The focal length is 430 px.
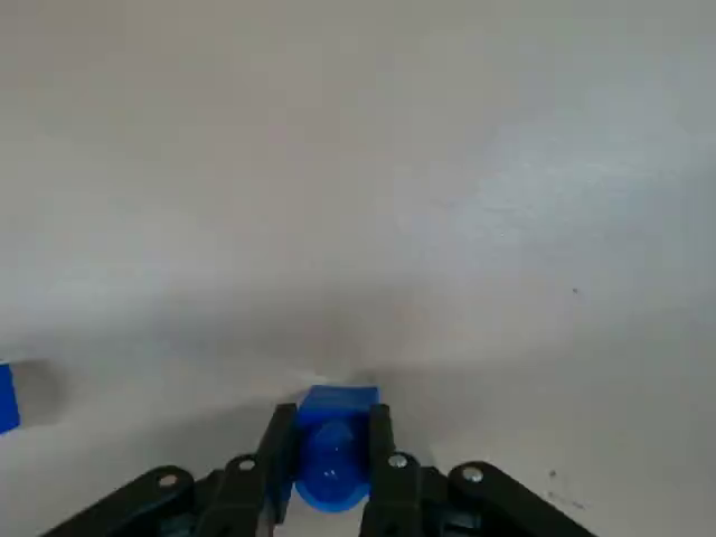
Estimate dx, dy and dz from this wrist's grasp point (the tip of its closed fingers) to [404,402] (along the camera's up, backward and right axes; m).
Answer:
(-0.004, -0.038, 0.029)

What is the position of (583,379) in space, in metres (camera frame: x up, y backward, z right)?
(-0.048, -0.189, 0.098)

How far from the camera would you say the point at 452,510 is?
9.7cm

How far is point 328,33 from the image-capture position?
0.644 feet

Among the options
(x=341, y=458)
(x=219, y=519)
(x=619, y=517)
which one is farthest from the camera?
(x=619, y=517)

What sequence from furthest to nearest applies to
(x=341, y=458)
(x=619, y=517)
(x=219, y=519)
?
(x=619, y=517) → (x=341, y=458) → (x=219, y=519)

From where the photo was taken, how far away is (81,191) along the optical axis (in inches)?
7.99

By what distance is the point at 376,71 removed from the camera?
0.195 meters

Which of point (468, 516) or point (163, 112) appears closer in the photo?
point (468, 516)

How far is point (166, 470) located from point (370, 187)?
13.5cm

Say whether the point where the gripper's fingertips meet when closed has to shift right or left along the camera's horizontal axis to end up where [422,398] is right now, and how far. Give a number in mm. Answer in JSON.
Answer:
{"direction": "right", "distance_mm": 37}

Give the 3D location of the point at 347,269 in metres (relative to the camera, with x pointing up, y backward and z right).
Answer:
(0.001, -0.195, -0.005)

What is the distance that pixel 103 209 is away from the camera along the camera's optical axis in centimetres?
20.2

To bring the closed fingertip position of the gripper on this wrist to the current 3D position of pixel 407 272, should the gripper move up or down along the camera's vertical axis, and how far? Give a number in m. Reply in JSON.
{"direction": "up", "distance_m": 0.054}

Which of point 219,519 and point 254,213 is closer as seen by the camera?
point 219,519

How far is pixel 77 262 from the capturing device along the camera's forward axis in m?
0.203

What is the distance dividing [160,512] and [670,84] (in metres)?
0.242

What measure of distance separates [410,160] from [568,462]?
0.151 meters

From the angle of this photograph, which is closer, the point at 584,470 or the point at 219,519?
the point at 219,519

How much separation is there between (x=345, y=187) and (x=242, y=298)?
0.069m

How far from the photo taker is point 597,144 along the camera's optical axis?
0.189 m

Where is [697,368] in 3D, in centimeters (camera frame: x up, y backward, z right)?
(-4.2, -18.6, 14.6)

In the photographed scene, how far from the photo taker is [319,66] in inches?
7.73

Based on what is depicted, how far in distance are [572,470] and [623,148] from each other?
5.64 inches

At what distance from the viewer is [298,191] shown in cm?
19.7

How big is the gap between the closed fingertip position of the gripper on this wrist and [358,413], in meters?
0.009

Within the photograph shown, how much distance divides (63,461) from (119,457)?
27 mm
